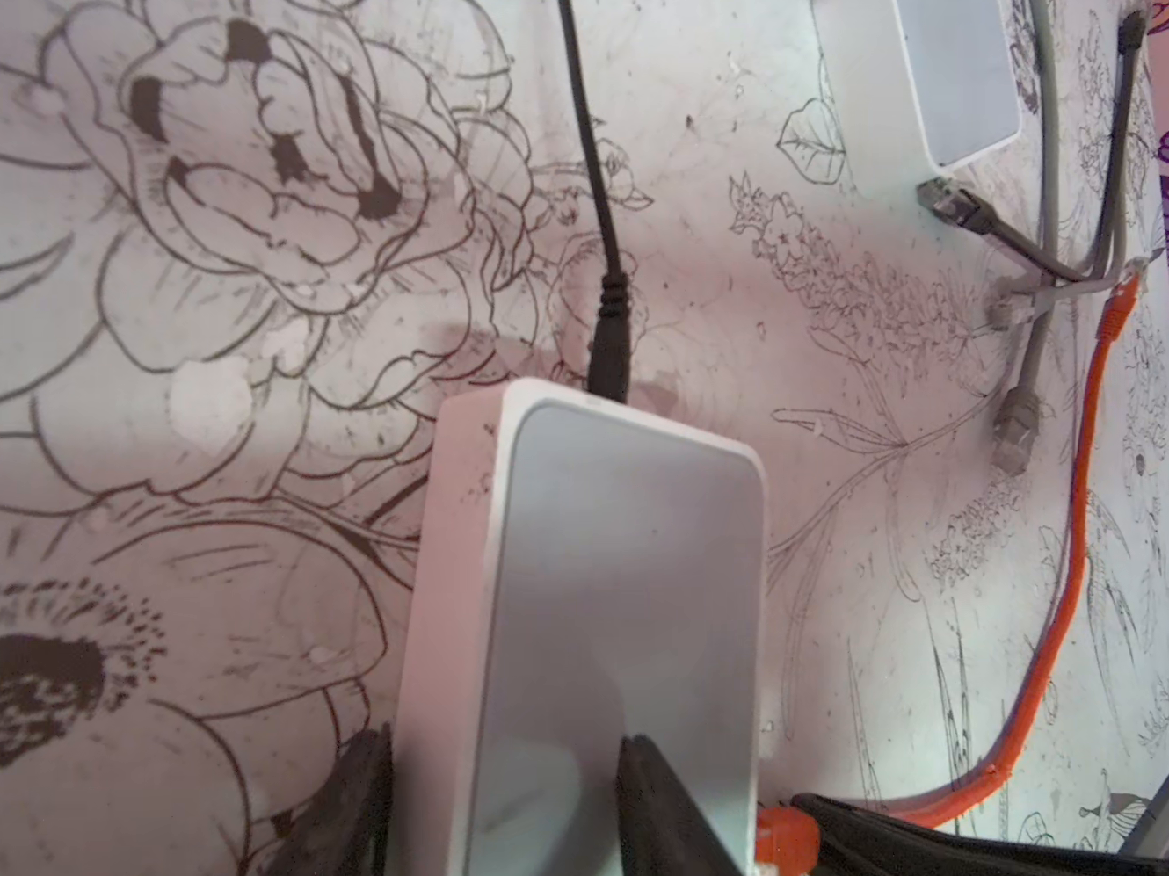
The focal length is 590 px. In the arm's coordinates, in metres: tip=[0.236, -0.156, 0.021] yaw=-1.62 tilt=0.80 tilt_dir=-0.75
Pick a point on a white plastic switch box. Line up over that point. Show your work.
White plastic switch box: pixel (909, 7)
Where the gripper would land: (498, 775)
Gap right in the image ≈ 0.142 m
Gap up in the image ≈ 0.181 m
Image right, in the arm's axes = (cos(yaw), sin(yaw)) = (cos(-1.62), sin(-1.62)) = (-0.049, -0.999)
Image up, in the arm's axes = (-sin(yaw), cos(yaw)) = (0.999, -0.049)
Move = gap right * image right + gap up * image up = 0.142 * (-0.049, -0.999) + 0.181 * (0.999, -0.049) = (0.174, -0.151) m
Goal = tip + move = (0.236, -0.156) + (0.174, -0.151) = (0.410, -0.307) m
Distance to move = sqrt(0.174^2 + (-0.151)^2) = 0.230 m
Already lined up (within 0.02 m)? 0.230 >= 0.02, so no
